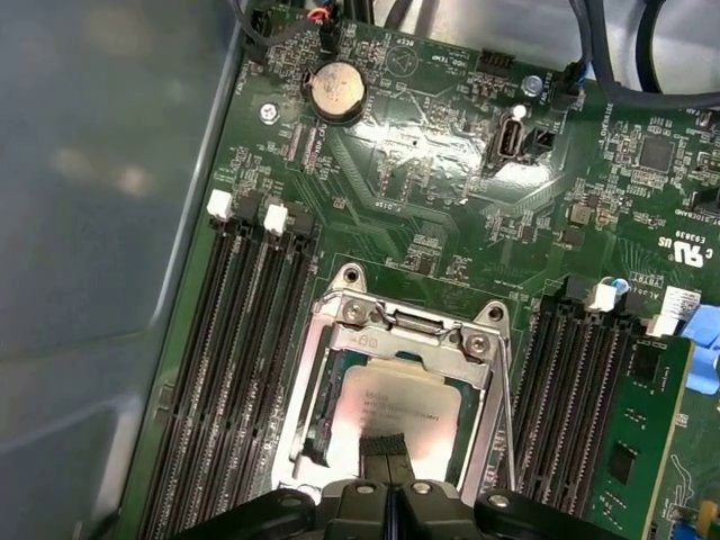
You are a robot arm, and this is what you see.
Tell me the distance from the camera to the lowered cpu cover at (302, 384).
roughly 0.166 m
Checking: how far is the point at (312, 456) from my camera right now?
roughly 0.161 m
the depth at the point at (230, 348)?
roughly 0.167 m
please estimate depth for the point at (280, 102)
roughly 0.172 m
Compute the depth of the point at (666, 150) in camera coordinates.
roughly 0.167 m
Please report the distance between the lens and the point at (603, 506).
roughly 0.151 m
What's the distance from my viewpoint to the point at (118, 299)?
roughly 0.137 m
